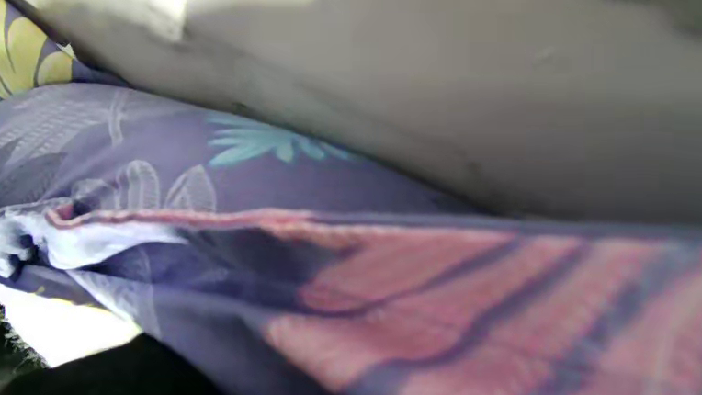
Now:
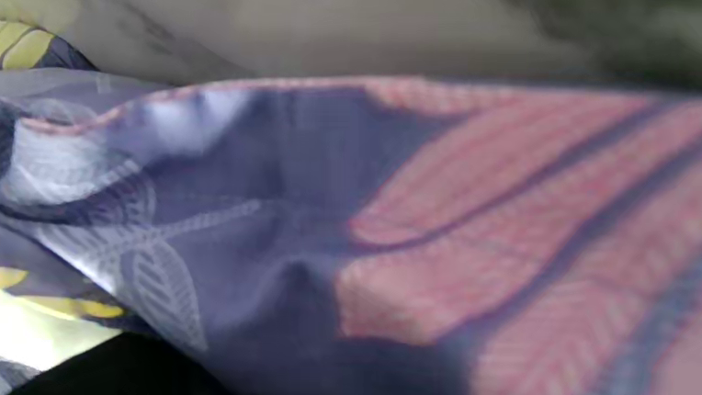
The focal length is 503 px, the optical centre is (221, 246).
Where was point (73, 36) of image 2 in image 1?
[92, 44]
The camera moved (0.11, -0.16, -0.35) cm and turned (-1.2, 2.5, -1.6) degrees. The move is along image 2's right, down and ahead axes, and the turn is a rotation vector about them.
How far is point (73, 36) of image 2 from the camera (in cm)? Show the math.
In image 1: (92, 44)
Lens distortion: small
With the camera's turn undone = (92, 44) rotated by (1.2, -2.5, 1.6) degrees = (73, 25)
Parallax in y = 25 − 36 = -11 px
Pixels from centre = 25 − 246 = -221 px
Depth = (focal length × move down − pixels from centre × move ahead) ÷ parallax = (503 × (-0.16) − (-221) × (-0.35)) ÷ (-11) = (-80.48 − 77.35) ÷ (-11) = -157.83 ÷ (-11) = 14.3 cm
